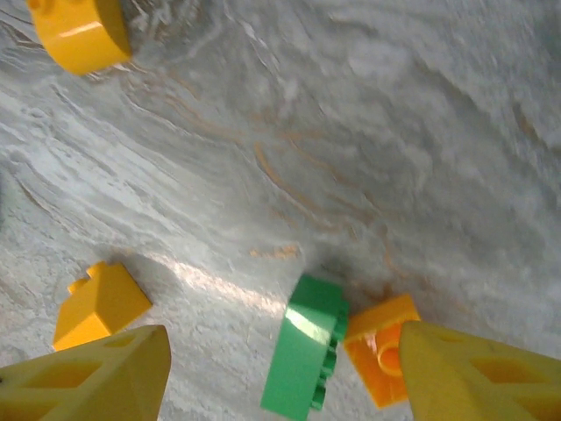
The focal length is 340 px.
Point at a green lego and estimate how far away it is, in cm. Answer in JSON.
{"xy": [307, 355], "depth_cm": 12.8}
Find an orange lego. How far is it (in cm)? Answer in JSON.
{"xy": [377, 338], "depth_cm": 13.5}
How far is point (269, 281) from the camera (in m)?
0.16
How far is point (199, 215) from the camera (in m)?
0.16
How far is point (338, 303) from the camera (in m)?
0.14
